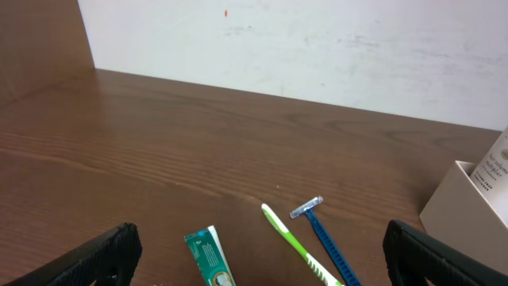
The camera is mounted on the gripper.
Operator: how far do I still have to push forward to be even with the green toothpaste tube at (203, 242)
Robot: 12.1 cm
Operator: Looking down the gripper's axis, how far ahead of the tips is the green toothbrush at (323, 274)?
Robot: 9.4 cm
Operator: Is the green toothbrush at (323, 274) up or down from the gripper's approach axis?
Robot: down
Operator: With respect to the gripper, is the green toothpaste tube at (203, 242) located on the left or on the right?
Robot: left
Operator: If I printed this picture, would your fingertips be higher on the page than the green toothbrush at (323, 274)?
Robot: yes
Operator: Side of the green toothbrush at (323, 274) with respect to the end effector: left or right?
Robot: right
